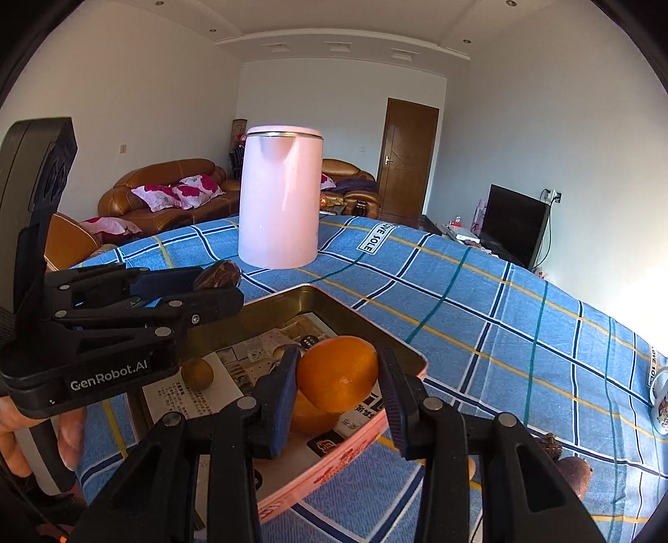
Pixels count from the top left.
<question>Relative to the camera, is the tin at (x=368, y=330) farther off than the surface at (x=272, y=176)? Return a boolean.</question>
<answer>false</answer>
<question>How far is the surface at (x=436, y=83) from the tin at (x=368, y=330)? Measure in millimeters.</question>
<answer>4749 millimeters</answer>
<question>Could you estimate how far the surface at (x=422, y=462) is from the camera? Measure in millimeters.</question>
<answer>145 millimeters</answer>
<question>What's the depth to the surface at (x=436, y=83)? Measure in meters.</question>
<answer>3.03 meters</answer>
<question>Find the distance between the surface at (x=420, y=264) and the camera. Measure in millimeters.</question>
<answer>396 millimeters</answer>
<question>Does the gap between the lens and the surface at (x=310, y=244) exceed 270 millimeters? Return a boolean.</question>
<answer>true</answer>
